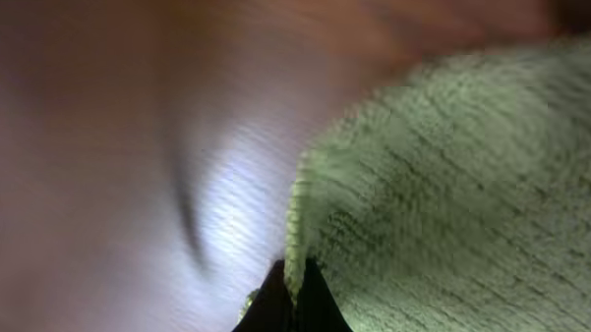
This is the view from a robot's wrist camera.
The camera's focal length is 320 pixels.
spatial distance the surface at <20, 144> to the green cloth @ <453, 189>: 165 millimetres.
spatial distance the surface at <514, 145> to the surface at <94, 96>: 141 millimetres.
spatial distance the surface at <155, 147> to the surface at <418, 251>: 97 millimetres.
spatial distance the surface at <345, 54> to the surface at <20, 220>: 153 millimetres.
